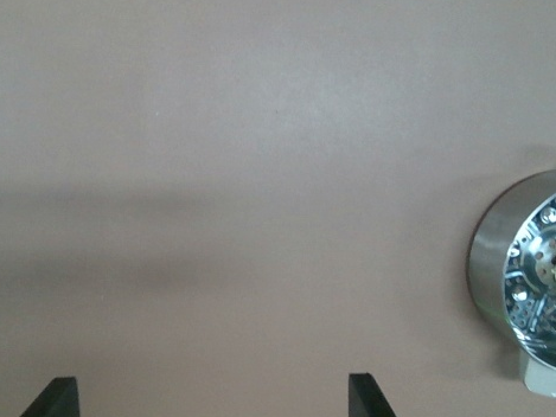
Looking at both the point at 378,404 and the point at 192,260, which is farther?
the point at 192,260

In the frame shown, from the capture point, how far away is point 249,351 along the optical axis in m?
0.587

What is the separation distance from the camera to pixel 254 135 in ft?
1.799

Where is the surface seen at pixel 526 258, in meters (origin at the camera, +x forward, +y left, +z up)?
(0.596, -0.312, -0.064)

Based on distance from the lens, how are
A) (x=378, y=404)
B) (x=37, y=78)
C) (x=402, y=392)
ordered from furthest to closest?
1. (x=402, y=392)
2. (x=37, y=78)
3. (x=378, y=404)

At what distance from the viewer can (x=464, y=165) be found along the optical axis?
1.891 feet

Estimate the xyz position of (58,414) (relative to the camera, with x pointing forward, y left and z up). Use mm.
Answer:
(127, 63, -59)

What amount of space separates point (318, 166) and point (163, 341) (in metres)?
0.296

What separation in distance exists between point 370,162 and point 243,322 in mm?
254

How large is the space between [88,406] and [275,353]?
25.5cm

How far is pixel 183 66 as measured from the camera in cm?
52.9

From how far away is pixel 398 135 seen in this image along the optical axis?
564 mm

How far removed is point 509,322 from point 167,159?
43.0 cm

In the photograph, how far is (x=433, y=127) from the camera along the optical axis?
56.6cm

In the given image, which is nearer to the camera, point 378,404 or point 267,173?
point 378,404

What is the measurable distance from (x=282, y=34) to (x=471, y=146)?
264 mm

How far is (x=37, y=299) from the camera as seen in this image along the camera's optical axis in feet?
1.817

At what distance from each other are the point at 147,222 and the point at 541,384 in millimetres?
506

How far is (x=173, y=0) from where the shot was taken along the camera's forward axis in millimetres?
518

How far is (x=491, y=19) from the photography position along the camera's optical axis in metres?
0.553

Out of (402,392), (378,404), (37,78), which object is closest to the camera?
(378,404)

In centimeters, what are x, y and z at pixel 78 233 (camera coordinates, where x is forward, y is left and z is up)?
(54.7, 24.5, -3.1)
